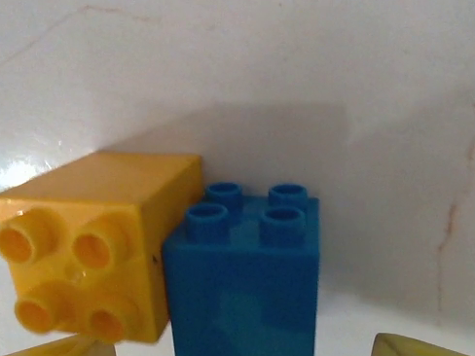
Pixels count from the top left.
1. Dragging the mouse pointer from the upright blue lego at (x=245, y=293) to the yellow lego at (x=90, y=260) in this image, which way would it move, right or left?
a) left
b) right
a
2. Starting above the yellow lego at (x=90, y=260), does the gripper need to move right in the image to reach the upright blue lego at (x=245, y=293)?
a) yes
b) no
a
